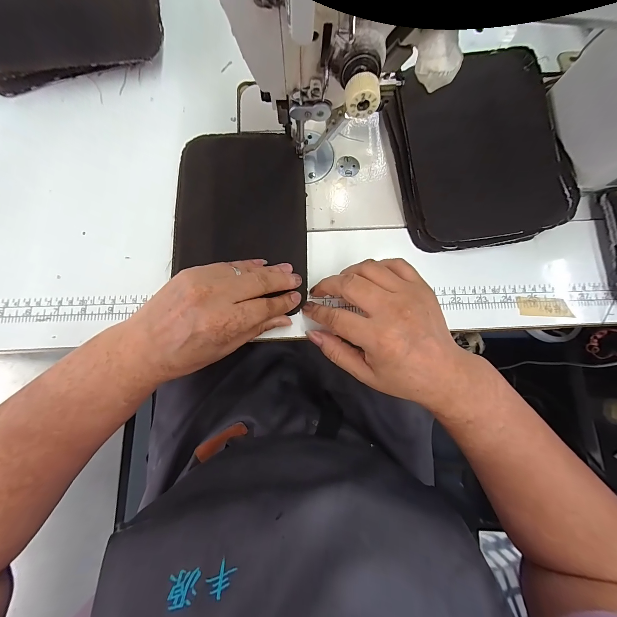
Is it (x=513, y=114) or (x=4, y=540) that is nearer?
(x=4, y=540)

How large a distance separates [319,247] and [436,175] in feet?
0.454

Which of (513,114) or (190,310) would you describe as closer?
(190,310)

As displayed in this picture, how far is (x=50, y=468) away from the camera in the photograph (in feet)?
0.602

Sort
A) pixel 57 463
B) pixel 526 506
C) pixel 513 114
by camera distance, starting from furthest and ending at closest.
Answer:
pixel 513 114 → pixel 526 506 → pixel 57 463

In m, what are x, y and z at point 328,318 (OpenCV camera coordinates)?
(0.016, 0.008, 0.217)

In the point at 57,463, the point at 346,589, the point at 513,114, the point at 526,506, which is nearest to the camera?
the point at 346,589

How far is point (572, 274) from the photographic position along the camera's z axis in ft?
0.875

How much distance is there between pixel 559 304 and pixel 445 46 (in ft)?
0.813

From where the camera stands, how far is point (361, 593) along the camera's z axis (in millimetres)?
162

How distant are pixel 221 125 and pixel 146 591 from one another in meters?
0.387

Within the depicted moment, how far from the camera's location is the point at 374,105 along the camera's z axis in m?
0.157

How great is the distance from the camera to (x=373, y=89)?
0.151 metres

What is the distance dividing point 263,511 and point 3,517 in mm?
166

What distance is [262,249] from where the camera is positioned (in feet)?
0.859

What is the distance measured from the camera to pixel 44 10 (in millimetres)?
268

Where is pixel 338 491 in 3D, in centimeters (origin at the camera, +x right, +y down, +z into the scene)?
(2.5, 14.7, 21.6)

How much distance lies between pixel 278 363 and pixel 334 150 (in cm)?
33.1

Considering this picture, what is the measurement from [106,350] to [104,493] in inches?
16.62

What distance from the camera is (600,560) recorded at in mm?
190

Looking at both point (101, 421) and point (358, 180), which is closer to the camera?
point (101, 421)

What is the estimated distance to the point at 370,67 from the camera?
15.4cm

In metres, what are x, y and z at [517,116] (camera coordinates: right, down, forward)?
(0.211, -0.194, 0.271)
